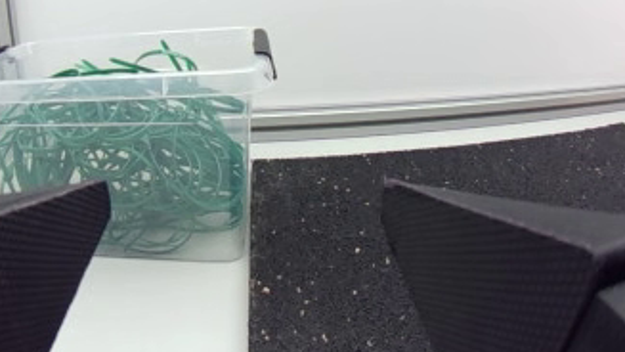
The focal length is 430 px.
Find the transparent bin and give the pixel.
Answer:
(109, 54)

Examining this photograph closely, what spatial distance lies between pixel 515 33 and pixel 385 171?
35.4 centimetres

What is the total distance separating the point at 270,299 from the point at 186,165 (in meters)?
0.120

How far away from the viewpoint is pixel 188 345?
0.288 meters

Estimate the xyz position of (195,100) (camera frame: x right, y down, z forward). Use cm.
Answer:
(-7.9, -5.0, 28.4)

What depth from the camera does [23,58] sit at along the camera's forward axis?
1.286 ft

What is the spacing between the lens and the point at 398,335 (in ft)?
0.946

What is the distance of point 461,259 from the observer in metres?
0.080

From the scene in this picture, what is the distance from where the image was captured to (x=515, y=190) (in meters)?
0.450

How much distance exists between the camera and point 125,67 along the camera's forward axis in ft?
1.335

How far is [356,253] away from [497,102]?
1.333ft

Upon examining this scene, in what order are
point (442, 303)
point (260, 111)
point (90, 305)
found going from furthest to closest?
point (260, 111) > point (90, 305) > point (442, 303)

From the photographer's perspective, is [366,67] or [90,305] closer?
[90,305]

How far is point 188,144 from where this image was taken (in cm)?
30.7

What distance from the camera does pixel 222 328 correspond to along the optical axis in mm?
305

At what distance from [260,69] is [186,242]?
16.7 cm

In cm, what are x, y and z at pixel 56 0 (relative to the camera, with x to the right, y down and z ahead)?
(-37.0, -24.2, 51.0)

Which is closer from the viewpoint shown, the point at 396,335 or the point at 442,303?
the point at 442,303
